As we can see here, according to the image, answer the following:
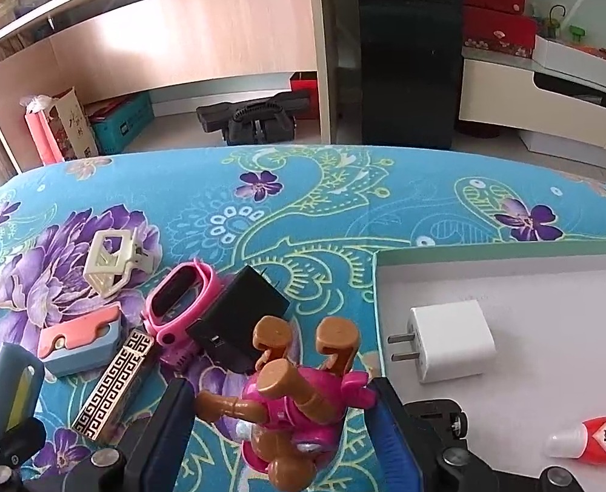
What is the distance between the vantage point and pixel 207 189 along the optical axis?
0.34 m

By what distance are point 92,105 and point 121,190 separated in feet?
4.71

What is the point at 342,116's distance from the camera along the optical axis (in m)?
1.42

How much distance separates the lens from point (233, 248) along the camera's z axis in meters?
0.29

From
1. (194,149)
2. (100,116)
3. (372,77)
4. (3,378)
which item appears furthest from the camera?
(100,116)

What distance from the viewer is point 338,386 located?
0.340 feet

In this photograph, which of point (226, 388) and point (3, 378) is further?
point (226, 388)

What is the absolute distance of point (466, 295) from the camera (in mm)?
237

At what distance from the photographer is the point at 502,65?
3.257 feet

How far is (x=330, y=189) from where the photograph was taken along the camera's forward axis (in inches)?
12.85

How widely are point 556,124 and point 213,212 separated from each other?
1330mm

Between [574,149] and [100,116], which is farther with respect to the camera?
[100,116]

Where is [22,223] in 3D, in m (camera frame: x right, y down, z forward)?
(-0.338, -0.038, 0.357)

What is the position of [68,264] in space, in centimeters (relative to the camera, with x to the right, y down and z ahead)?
(-21.7, 1.2, 29.6)

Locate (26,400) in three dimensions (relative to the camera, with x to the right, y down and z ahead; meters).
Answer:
(-0.147, 0.079, 0.144)

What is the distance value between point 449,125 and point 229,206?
1.09 m

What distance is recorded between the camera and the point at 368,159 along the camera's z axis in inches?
14.17

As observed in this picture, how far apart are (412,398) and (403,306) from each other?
0.212ft

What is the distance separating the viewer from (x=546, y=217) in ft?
0.94

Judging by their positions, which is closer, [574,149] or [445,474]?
[445,474]

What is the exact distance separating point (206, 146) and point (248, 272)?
124.2cm

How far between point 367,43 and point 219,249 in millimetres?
1022

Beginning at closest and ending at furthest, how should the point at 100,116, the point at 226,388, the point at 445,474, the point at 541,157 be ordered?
1. the point at 445,474
2. the point at 226,388
3. the point at 541,157
4. the point at 100,116
